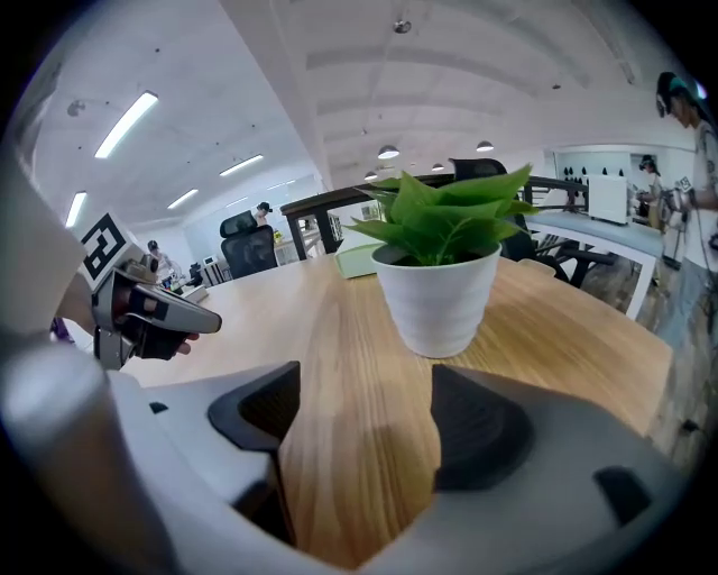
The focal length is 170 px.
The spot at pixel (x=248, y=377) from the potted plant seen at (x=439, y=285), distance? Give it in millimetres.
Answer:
114 mm
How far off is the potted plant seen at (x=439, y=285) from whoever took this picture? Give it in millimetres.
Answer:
107 mm
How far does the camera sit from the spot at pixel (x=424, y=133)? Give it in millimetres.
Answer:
4009 mm
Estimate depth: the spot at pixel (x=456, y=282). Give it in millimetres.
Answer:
104 mm
